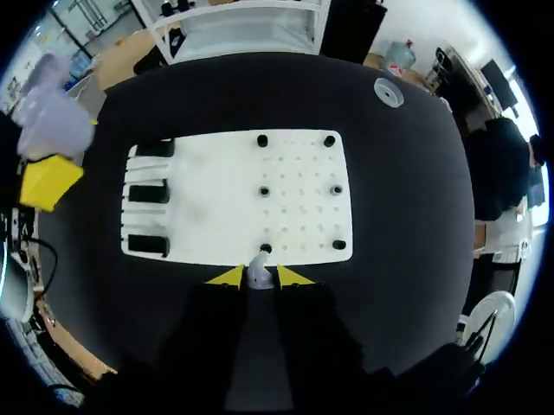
### Estimate depth: the spot at pixel (147,114).
[a] 22.8 centimetres [b] 14.8 centimetres [c] 9.6 centimetres
[a] 22.8 centimetres

### Depth reading at the spot at pixel (161,297)?
[a] 6.3 centimetres [b] 31.6 centimetres [c] 18.5 centimetres [d] 10.8 centimetres
[c] 18.5 centimetres

### Distance of the spot at pixel (354,204) from camera < 40 centimetres?
[a] No [b] Yes
[b] Yes

### Find the distance between the spot at pixel (354,204) and the spot at pixel (161,297).
[a] 27.2 centimetres [b] 12.4 centimetres [c] 5.6 centimetres [d] 2.6 centimetres
[a] 27.2 centimetres

### Looking at this photo, what's the depth of the spot at pixel (263,304)?
[a] 13.1 centimetres [b] 18.7 centimetres
[b] 18.7 centimetres

### Give me the depth of the spot at pixel (227,132).
[a] 35.3 centimetres [b] 12.6 centimetres [c] 21.1 centimetres [d] 59.0 centimetres
[c] 21.1 centimetres

